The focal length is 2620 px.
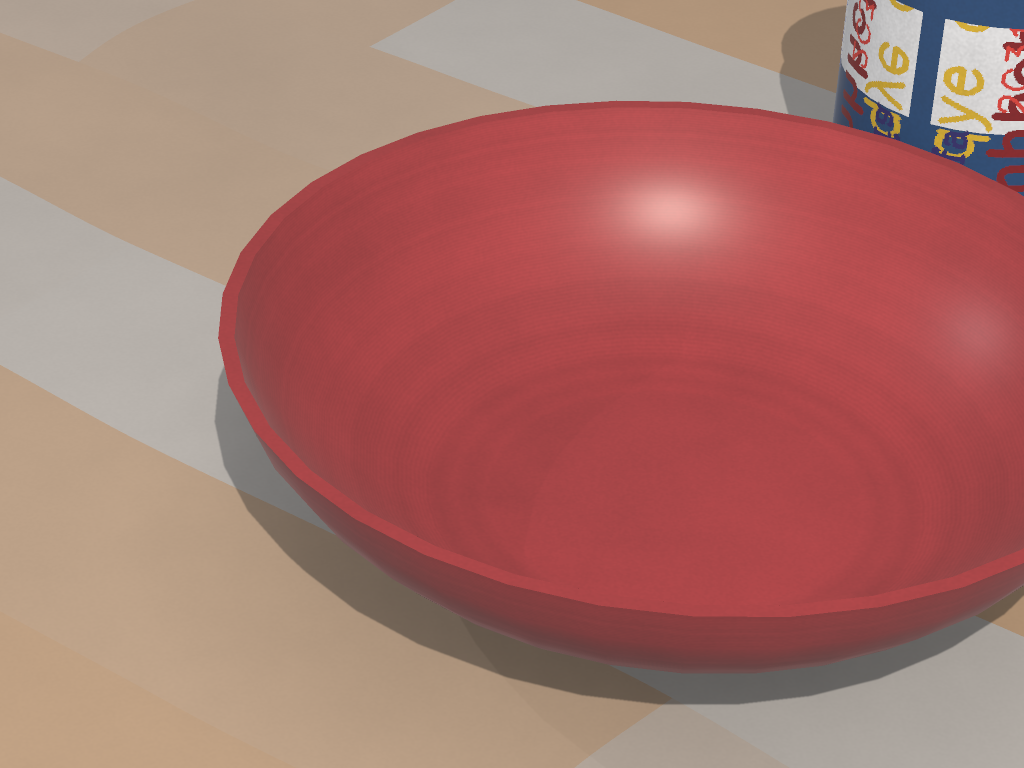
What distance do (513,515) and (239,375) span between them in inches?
2.64

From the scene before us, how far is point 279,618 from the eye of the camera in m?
0.487

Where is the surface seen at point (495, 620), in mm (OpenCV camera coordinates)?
(-3, 40, 441)

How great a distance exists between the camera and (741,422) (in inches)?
21.20

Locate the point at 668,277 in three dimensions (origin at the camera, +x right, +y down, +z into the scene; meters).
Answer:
(0.034, -0.023, 0.564)

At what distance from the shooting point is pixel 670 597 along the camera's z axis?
490 millimetres

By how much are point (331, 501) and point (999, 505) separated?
0.137m

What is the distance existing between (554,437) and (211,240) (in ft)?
0.365

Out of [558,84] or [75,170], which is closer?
[75,170]

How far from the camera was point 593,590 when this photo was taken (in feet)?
1.609

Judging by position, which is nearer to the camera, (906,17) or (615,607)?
(615,607)

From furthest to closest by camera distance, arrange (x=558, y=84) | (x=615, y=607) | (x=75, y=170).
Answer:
1. (x=558, y=84)
2. (x=75, y=170)
3. (x=615, y=607)

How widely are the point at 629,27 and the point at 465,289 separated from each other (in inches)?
6.66

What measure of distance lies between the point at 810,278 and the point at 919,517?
0.230ft

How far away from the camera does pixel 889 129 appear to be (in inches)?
22.47

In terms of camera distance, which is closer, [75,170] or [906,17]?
[906,17]

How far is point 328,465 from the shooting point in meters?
0.495

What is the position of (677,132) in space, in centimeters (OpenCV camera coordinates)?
(3.6, -5.4, 56.6)

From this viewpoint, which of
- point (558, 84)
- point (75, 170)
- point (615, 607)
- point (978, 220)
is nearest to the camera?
point (615, 607)

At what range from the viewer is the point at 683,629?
42.4 centimetres

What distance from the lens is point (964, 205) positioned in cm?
54.5

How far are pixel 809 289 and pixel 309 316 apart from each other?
11.1 cm

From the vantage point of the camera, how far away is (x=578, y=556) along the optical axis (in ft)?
1.637
